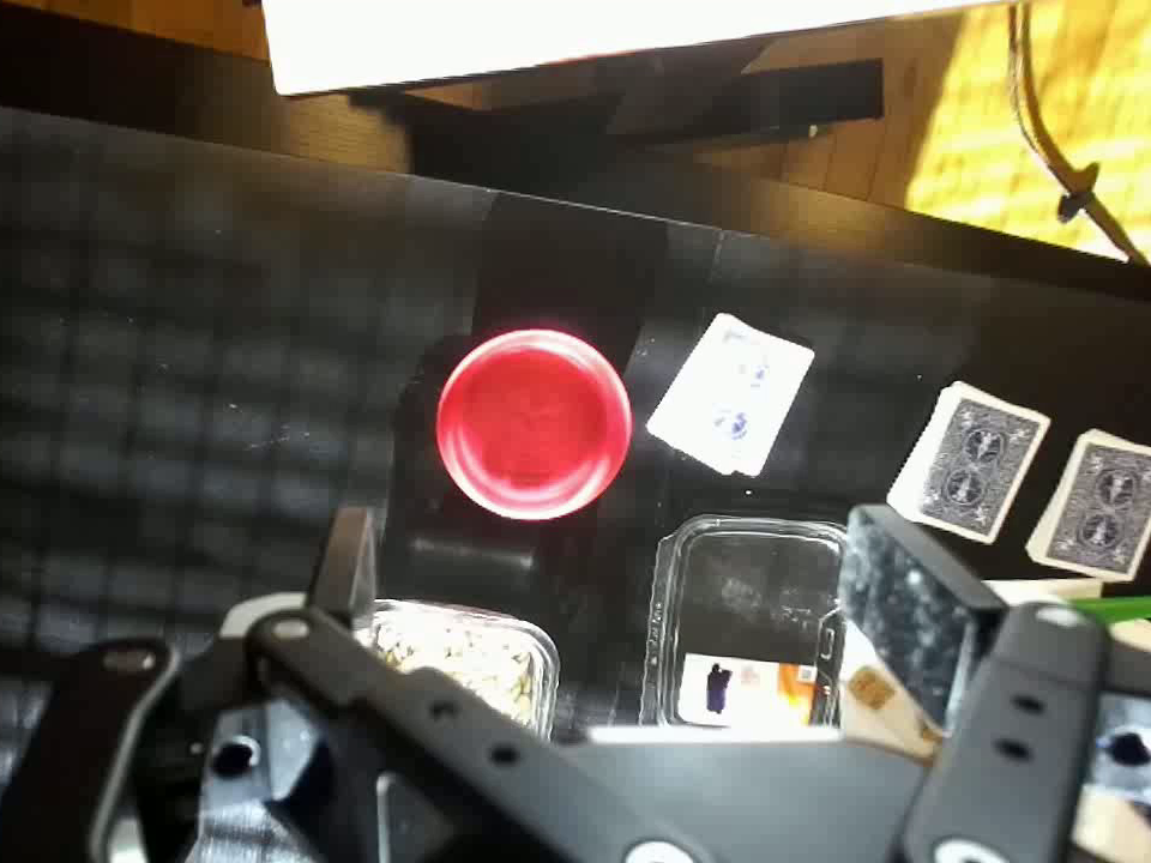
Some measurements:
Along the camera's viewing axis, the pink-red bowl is 59.9 cm out.
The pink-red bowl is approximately 12.8 cm in width.
